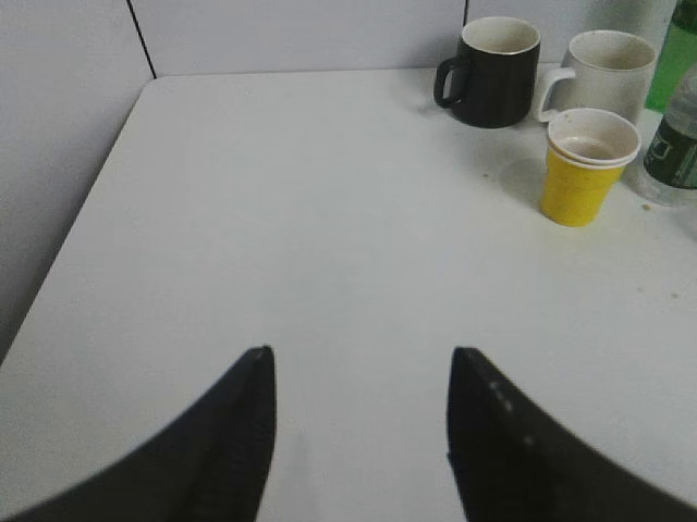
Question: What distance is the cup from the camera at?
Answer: approximately 16.8 in

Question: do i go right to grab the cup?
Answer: yes

